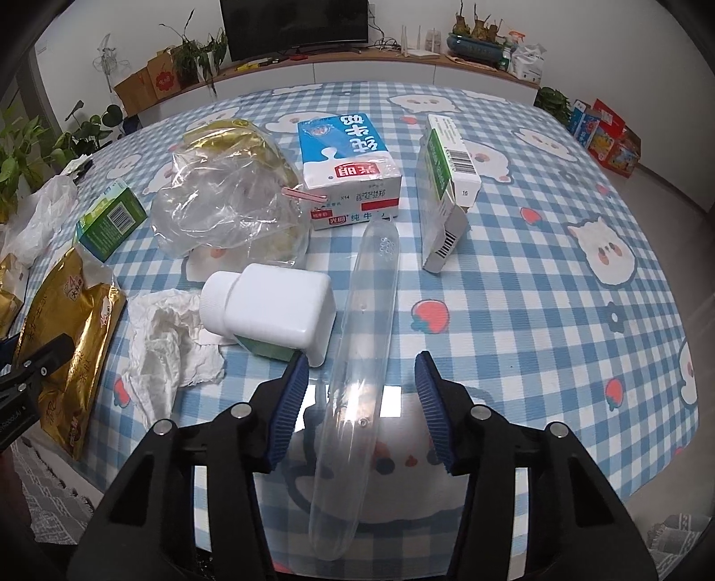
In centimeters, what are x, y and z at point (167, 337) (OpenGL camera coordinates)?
(-11.4, -2.7, -12.8)

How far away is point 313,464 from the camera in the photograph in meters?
0.121

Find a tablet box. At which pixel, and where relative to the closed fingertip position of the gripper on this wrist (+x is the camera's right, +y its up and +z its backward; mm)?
[443, 188], offset (44, 96, -17)

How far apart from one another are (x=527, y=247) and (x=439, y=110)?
0.845ft

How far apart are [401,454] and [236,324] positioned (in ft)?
0.345

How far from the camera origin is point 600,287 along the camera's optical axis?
0.173 metres

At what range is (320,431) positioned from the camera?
0.130 metres

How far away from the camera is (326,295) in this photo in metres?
0.129

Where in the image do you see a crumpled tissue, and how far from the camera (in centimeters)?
(166,340), 12.5 centimeters

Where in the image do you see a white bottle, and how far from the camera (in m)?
(273, 309), 0.121 m

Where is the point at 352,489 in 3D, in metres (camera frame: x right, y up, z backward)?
(-0.006, -0.101, -0.114)

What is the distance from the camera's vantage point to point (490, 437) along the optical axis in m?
0.064

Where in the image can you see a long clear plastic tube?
(358, 358)

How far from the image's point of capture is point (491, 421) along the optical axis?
70 mm

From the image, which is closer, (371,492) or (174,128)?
(371,492)

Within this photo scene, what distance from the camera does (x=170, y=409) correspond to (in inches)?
4.72

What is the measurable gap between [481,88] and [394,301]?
142.4 cm

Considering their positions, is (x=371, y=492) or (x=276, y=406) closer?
(x=276, y=406)

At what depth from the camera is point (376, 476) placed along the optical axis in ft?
0.387

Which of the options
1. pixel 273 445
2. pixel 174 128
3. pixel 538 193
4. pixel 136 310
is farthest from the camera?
pixel 174 128

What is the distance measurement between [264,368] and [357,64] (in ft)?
4.437
